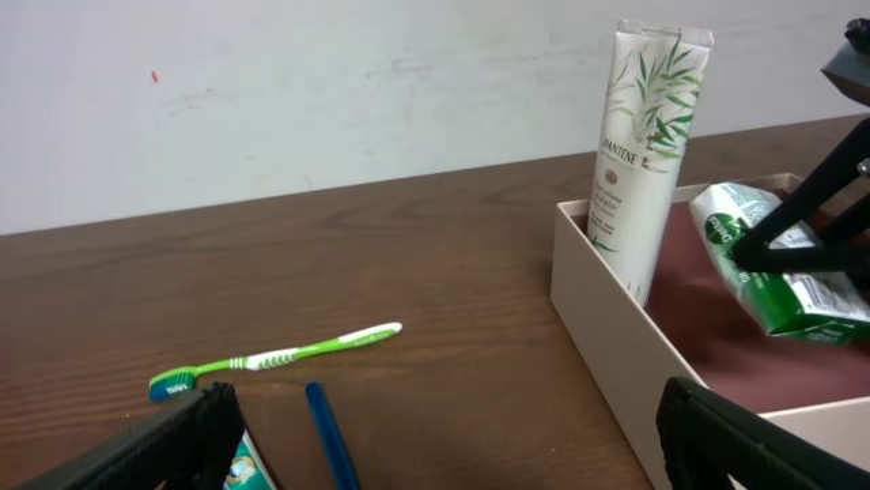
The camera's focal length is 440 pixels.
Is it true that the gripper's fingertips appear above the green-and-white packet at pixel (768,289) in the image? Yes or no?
No.
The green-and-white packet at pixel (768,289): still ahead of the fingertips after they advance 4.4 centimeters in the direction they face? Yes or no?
Yes.
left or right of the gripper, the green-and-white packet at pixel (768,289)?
Right.
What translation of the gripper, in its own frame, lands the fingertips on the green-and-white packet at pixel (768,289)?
15.2 centimeters to the right, 3.4 centimeters down, 10.2 centimeters forward.
